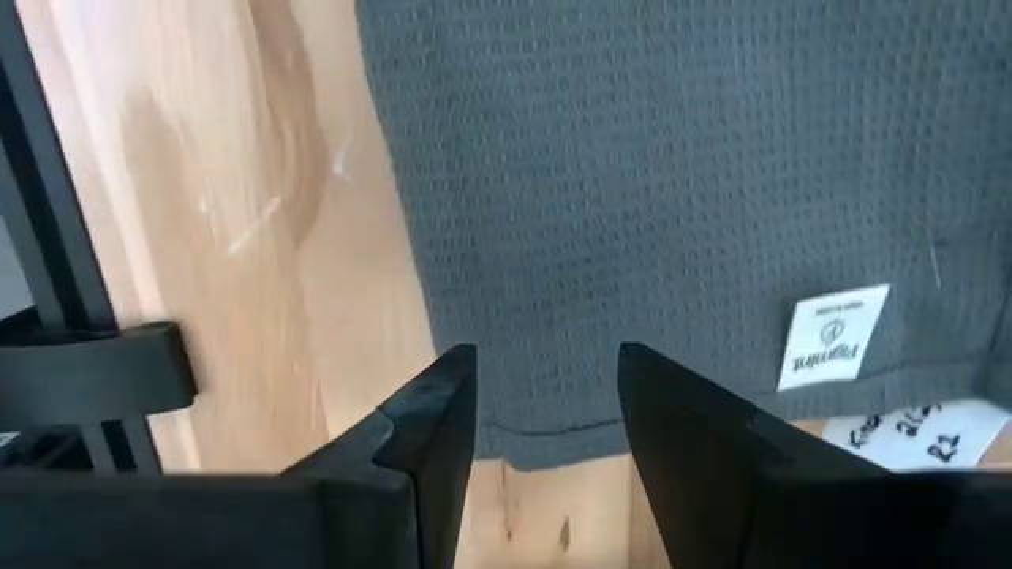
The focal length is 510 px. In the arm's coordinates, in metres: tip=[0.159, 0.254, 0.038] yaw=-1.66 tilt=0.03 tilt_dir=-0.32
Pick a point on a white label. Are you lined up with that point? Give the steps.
White label: pixel (834, 335)
Spot straight below the gripper: (544, 326)
Offset right in the image ≈ 0.077 m
Offset up in the image ≈ -0.003 m
Image right, in the arm's axes = (cos(yaw), sin(yaw)) = (cos(-1.66), sin(-1.66)) = (-0.089, -0.996)
Image up, in the arm's axes = (-sin(yaw), cos(yaw)) = (0.996, -0.089)
Move = offset right * image right + offset up * image up = 0.077 * (-0.089, -0.996) + (-0.003) * (0.996, -0.089) = (-0.010, -0.076) m
Goal = tip + move = (0.159, 0.254) + (-0.010, -0.076) = (0.149, 0.178) m
Length of the move = sqrt((-0.010)^2 + (-0.076)^2) = 0.077 m
Lined up (within 0.02 m)? 0.077 >= 0.02, so no
